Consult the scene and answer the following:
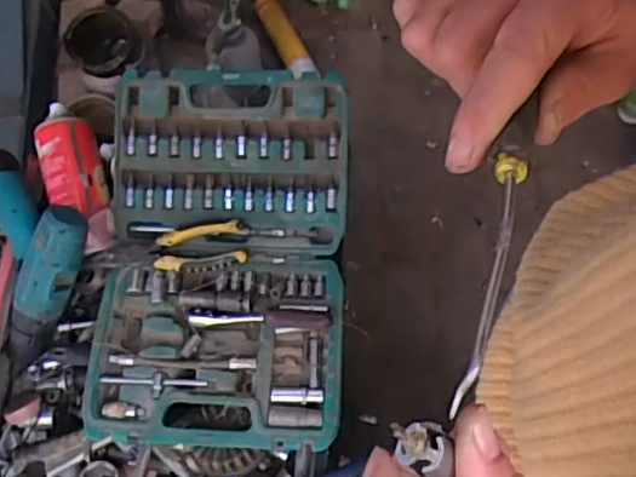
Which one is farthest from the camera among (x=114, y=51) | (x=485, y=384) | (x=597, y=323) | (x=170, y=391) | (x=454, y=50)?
(x=114, y=51)

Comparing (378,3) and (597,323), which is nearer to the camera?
(597,323)

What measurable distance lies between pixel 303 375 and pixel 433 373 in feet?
2.485

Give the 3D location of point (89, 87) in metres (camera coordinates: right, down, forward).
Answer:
(-0.459, -0.302, 1.358)

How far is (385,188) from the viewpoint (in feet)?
5.180

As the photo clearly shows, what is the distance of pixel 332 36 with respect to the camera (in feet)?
5.423

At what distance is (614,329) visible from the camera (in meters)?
0.303

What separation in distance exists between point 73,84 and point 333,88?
2.839 feet

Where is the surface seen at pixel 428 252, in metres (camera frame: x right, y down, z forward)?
(0.242, 0.031, 1.486)

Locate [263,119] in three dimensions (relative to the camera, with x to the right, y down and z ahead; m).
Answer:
(-0.056, -0.123, 0.699)

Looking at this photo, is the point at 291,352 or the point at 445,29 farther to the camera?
the point at 291,352

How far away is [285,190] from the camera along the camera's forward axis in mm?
704

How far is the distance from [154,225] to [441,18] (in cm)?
51.8

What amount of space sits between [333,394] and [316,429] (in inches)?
1.41

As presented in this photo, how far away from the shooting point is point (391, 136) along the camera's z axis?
162.3 cm

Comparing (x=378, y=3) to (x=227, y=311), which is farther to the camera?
(x=378, y=3)

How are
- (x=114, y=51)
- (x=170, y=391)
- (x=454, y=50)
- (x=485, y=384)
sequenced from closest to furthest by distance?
(x=454, y=50), (x=485, y=384), (x=170, y=391), (x=114, y=51)

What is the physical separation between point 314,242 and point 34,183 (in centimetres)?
31.9

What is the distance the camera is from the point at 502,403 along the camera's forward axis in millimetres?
483

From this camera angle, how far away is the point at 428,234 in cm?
152.6

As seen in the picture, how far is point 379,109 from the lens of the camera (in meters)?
1.644

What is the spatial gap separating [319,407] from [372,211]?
947 mm

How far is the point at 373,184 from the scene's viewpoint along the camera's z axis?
1.580 metres
